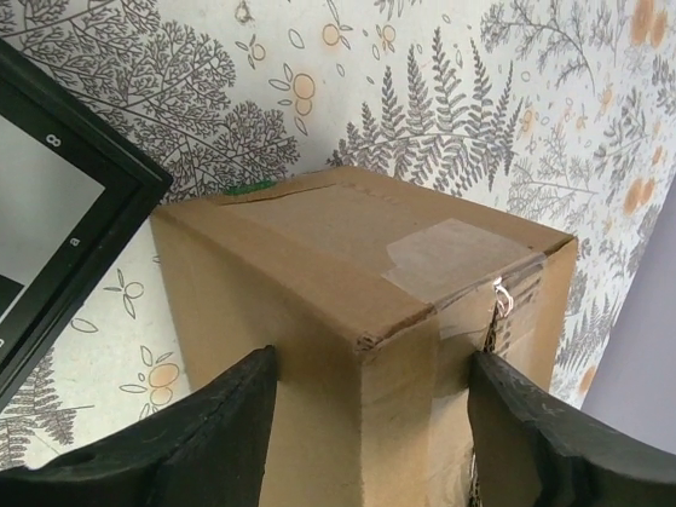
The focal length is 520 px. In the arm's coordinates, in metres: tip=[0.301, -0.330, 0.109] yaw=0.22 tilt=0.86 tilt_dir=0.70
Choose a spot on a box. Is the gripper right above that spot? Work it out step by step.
Box: pixel (339, 265)
Where the gripper would land: (378, 361)
Gap right in the image: about -0.002 m
Gap up in the image: about 0.027 m
Image right, in the arm's axes = (cos(yaw), sin(yaw)) = (cos(0.22), sin(0.22)) = (0.976, 0.218)
Image up, in the arm's axes = (-sin(yaw), cos(yaw)) = (-0.218, 0.976)
Move = gap right * image right + gap up * image up = -0.002 * (0.976, 0.218) + 0.027 * (-0.218, 0.976) = (-0.008, 0.026) m
Goal = tip + move = (0.301, -0.330) + (-0.008, 0.026) = (0.293, -0.304) m
Length of the move = sqrt((-0.008)^2 + 0.026^2) = 0.027 m
Lined up (within 0.02 m)? 0.027 >= 0.02, so no
